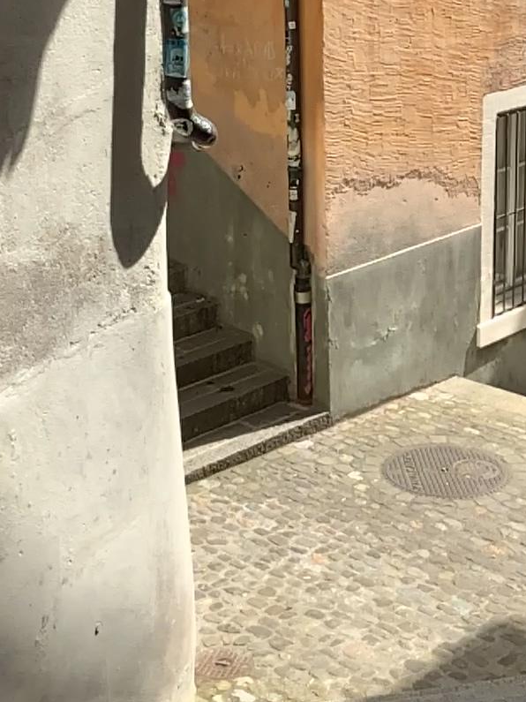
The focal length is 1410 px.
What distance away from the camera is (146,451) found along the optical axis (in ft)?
14.3

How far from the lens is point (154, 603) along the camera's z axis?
4.44 metres

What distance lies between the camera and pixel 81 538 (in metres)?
4.06

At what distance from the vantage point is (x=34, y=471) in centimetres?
382

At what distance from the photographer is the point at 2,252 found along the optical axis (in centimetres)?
354

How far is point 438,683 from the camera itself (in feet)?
14.9
